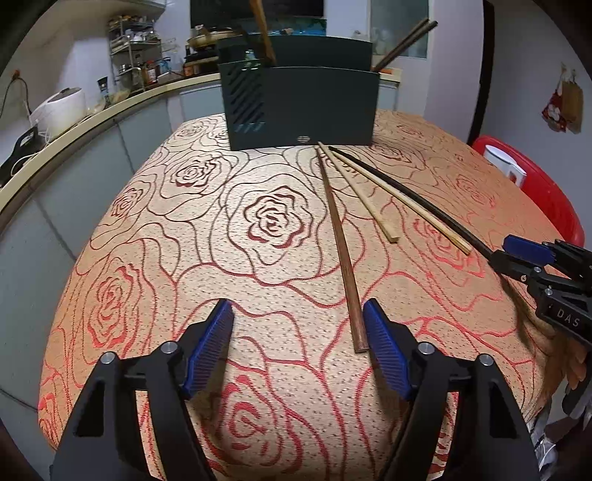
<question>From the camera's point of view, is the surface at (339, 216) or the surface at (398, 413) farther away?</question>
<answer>The surface at (339, 216).</answer>
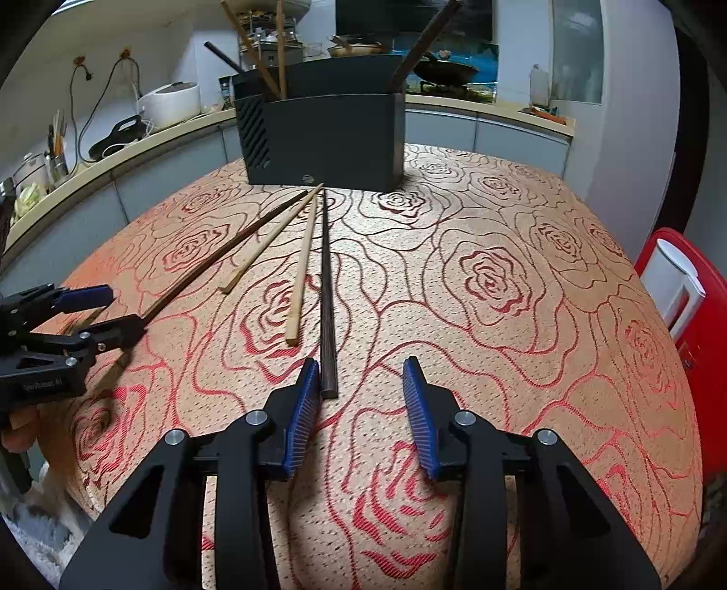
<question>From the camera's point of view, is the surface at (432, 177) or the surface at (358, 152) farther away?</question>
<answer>The surface at (432, 177).</answer>
